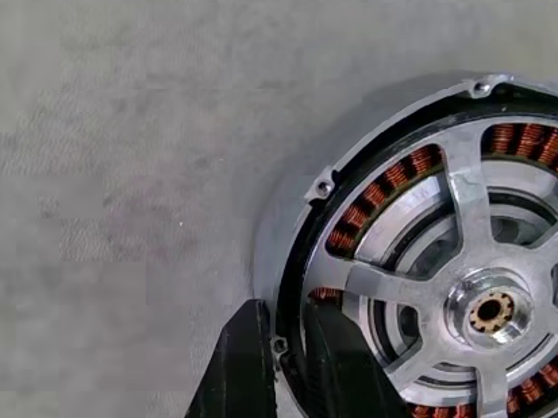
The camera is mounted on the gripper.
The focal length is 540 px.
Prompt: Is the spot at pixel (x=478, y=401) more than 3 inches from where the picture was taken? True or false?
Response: true

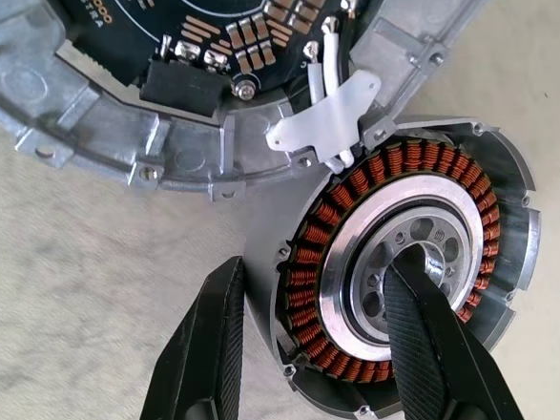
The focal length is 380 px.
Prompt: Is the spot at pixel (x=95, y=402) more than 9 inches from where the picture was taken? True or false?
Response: false

